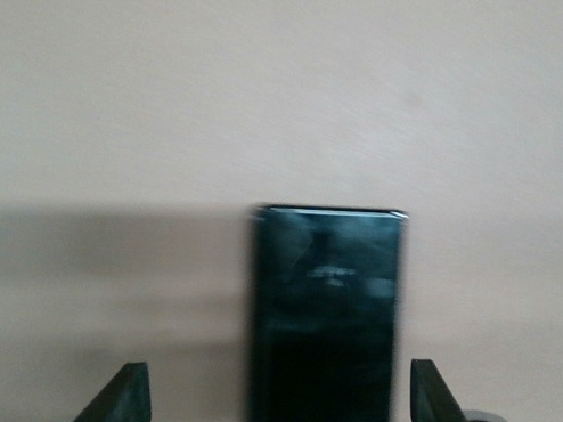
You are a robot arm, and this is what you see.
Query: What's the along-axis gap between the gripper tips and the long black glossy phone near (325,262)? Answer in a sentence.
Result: Along the tool axis, the long black glossy phone near (325,262) sits beyond the tool tip by 2.3 inches.
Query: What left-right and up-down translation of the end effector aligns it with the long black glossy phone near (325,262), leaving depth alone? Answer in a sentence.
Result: In the plane perpendicular to the gripper's axis, the tool must move to align with the long black glossy phone near (325,262) by 0.7 inches to the right and 1.1 inches up.
